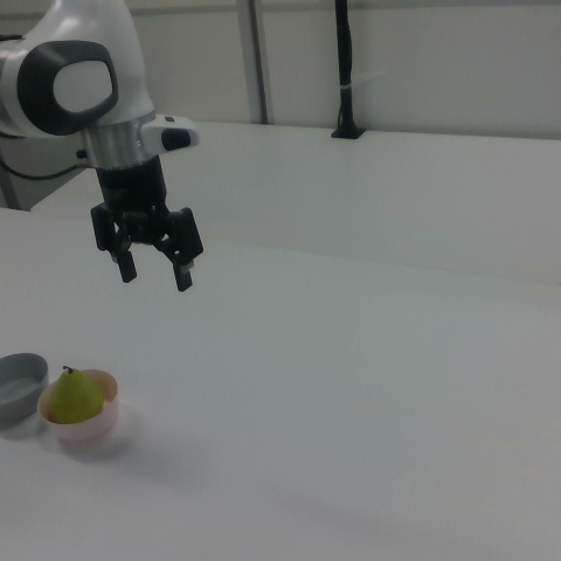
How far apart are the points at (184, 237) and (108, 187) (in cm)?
10.4
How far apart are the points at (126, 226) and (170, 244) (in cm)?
5.8
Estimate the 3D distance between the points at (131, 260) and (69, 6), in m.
0.324
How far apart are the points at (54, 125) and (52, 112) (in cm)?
1.5
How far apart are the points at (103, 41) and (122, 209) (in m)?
0.187
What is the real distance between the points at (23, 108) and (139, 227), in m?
0.211
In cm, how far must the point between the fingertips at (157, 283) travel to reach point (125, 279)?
4.5
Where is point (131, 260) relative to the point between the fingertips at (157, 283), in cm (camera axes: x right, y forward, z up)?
-3.6, 1.9, 3.0
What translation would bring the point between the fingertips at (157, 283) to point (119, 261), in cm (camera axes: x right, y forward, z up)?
-4.8, 0.2, 2.8
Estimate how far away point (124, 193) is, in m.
0.806
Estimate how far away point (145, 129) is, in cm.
77.9
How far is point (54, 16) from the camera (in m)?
0.708
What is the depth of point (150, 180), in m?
0.812
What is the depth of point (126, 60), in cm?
74.8
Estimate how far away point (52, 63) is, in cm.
67.1
